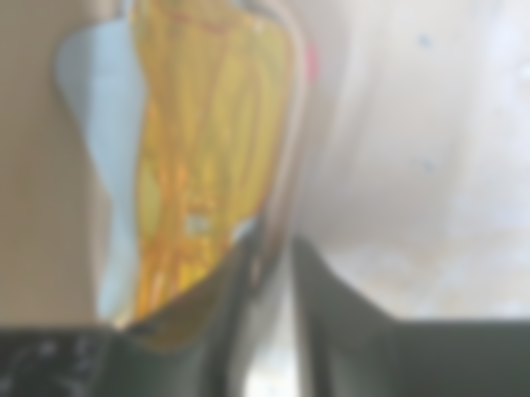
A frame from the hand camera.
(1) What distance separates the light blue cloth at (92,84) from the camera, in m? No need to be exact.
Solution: The range from the camera to the light blue cloth at (92,84) is 0.13 m.
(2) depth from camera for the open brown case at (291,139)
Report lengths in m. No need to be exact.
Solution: The scene depth at the open brown case at (291,139) is 0.13 m.
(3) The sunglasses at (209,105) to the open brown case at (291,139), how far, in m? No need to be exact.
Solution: In the real scene, the sunglasses at (209,105) and the open brown case at (291,139) are separated by 0.03 m, point to point.
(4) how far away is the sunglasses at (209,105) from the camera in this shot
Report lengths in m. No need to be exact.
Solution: The camera's distance to the sunglasses at (209,105) comes out to 0.13 m.
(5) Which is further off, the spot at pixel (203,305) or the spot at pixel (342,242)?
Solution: Comparing the spot at pixel (203,305) with the spot at pixel (342,242), the object at greater depth is the spot at pixel (342,242).
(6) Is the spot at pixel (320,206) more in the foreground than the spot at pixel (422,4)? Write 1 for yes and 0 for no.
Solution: 0
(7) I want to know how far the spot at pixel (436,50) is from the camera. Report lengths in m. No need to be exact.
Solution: Relative to the camera, the spot at pixel (436,50) sits at a depth of 0.11 m.
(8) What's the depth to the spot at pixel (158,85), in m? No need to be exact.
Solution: The spot at pixel (158,85) is at a depth of 0.13 m.
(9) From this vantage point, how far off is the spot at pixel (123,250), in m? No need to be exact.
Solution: The z-distance from the camera to the spot at pixel (123,250) is 0.15 m.
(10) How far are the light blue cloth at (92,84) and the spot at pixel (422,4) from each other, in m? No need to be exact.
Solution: Taking depth into account, the light blue cloth at (92,84) and the spot at pixel (422,4) are 0.10 m apart.
